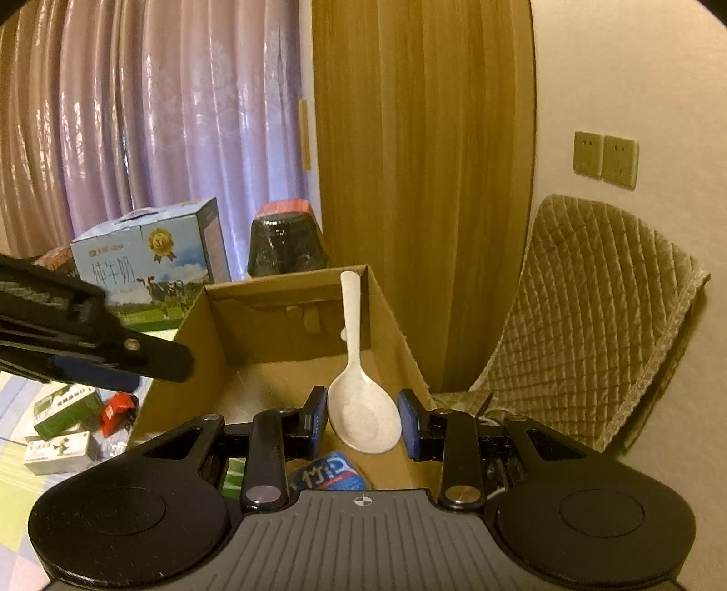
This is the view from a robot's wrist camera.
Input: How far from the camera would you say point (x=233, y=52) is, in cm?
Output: 103.9 centimeters.
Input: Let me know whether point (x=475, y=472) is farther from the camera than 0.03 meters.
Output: Yes.
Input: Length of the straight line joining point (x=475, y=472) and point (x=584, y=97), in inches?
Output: 29.4 inches.
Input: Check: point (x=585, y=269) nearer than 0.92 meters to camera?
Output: Yes.
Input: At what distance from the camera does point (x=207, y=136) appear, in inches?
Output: 47.3 inches.
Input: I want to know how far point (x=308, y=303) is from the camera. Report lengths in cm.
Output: 42.5 centimeters.
